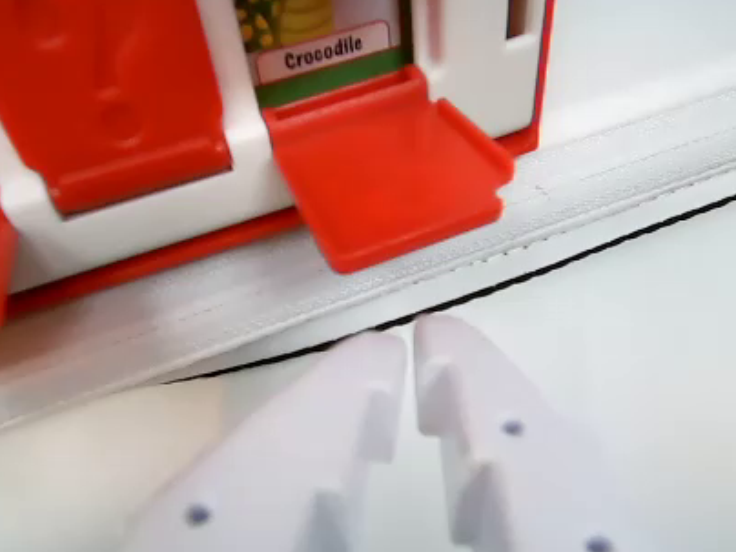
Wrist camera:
* **the game board located at (121, 61) camera distance (cm):** 7.9
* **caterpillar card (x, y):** Not in frame
* **point (214, 421) ↔ point (480, 456) distance (cm):** 7.0
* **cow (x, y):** Can't see any cow
